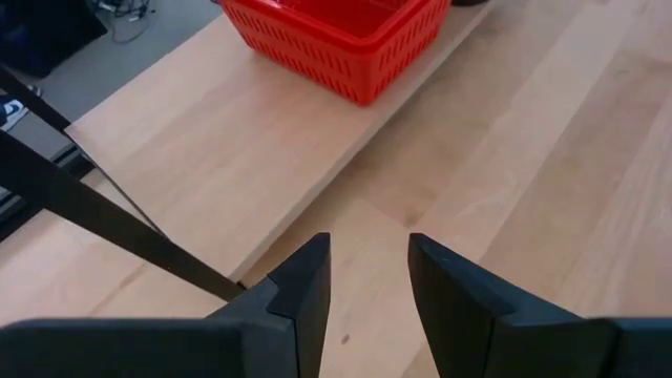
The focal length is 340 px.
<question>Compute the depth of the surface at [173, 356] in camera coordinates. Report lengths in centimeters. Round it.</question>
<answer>4cm</answer>
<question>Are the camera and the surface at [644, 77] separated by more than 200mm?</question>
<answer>Yes</answer>
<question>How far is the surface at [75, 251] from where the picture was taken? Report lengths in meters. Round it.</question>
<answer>0.27m</answer>
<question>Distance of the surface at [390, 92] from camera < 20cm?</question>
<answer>No</answer>
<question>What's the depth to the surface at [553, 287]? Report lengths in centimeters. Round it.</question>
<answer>21cm</answer>
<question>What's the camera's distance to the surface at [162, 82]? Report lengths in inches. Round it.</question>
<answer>11in</answer>
